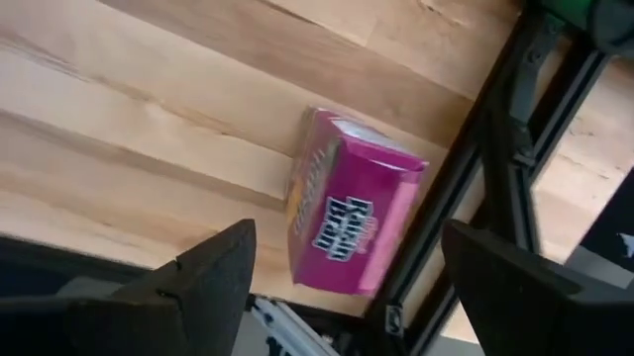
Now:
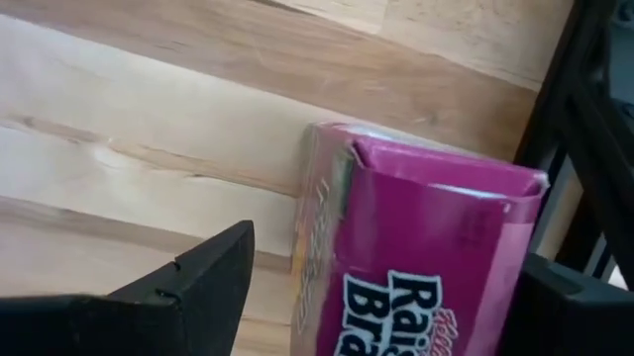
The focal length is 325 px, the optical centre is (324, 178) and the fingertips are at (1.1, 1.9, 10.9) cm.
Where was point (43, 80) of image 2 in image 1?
[116, 51]
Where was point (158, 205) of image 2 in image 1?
[192, 152]
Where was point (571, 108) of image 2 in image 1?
[489, 120]
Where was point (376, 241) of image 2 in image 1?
[345, 183]
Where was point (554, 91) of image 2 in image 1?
[482, 105]
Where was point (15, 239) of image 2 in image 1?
[85, 166]
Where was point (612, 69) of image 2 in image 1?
[515, 95]
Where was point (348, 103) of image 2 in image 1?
[338, 94]
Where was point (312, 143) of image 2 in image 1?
[311, 122]
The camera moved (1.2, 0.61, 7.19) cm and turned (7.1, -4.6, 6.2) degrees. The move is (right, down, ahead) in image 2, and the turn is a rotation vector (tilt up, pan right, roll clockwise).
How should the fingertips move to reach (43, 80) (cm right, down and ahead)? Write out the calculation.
Same point in image 1: (116, 51)
Lens distortion: small
Without the rotation = (116, 51) rotated by (-7.1, 4.6, -6.2) degrees = (148, 120)
Parallax in x = 148 - 43 = 105 px
Pixels from centre = 148 - 324 = -176 px
Depth = (focal length * move right - pixels from centre * move ahead) / parallax = (325 * 1.2 - (-176) * 7.19) / 105 = (390 - (-1265.44)) / 105 = 1655.44 / 105 = 15.8 cm
Right of the camera: about -13.9 cm
Down from the camera: about -4.8 cm
From the fingertips = (right, down, depth) - fingertips = (-13.9, -4.8, 15.8) - (1.1, 1.9, 10.9) = (-15.0, -6.7, 4.9) cm
Between the fingers? no
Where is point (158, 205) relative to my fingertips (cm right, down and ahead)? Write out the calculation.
Same point in image 1: (192, 152)
Lens distortion: small
Without the rotation = (192, 152) rotated by (-7.1, 4.6, -6.2) degrees = (222, 205)
Parallax in x = 222 - 158 = 64 px
Pixels from centre = 222 - 324 = -102 px
Depth = (focal length * move right - pixels from centre * move ahead) / parallax = (325 * 1.2 - (-102) * 7.19) / 64 = (390 - (-733.38)) / 64 = 1123.38 / 64 = 17.6 cm
Right of the camera: about -9.2 cm
Down from the camera: about 1.5 cm
From the fingertips = (right, down, depth) - fingertips = (-9.2, 1.5, 17.6) - (1.1, 1.9, 10.9) = (-10.3, -0.4, 6.7) cm
Between the fingers? no
